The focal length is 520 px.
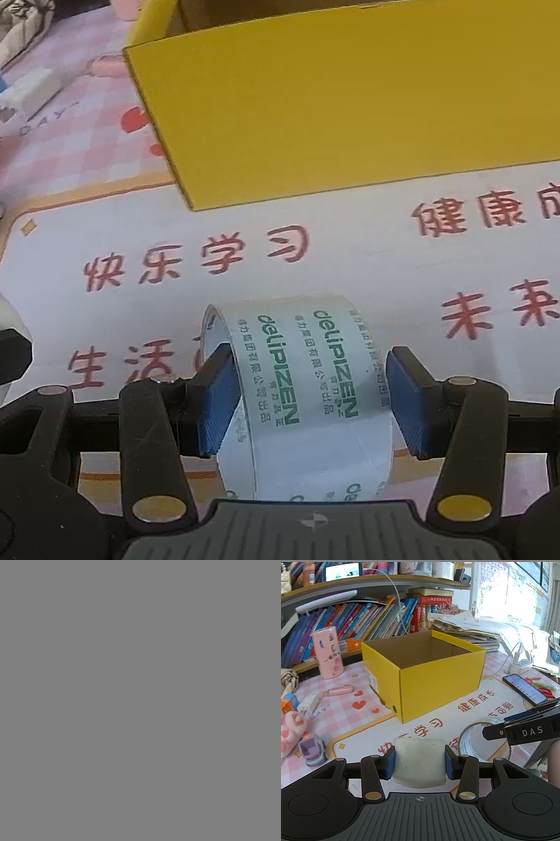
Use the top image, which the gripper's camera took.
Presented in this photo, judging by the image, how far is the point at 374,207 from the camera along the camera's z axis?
29.2 cm

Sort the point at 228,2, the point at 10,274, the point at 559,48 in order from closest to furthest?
the point at 559,48
the point at 10,274
the point at 228,2

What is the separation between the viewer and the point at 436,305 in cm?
25.0

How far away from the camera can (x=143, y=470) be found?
2.66 inches

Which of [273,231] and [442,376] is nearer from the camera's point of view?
[442,376]

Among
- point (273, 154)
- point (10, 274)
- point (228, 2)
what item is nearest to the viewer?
point (273, 154)

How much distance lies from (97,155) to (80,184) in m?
0.031

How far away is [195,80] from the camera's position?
23.7 centimetres

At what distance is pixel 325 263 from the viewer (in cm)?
27.7

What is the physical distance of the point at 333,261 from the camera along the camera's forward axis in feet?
0.908

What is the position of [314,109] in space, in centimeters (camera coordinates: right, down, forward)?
(1.7, -8.7, 25.4)

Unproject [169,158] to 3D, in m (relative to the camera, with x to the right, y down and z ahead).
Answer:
(-0.062, -0.066, 0.279)

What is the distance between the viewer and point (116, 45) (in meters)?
0.479

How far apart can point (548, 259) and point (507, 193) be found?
0.051 meters

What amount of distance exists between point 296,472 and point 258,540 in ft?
0.263

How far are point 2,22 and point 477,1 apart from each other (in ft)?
1.881

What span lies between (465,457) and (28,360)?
0.484ft

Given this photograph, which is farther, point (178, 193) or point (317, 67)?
point (178, 193)

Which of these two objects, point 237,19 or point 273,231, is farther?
point 237,19

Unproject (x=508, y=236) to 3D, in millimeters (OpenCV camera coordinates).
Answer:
(125, -22, 264)

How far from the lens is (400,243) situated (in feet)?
0.903

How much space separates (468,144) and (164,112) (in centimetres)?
16.9

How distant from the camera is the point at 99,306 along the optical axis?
289 mm
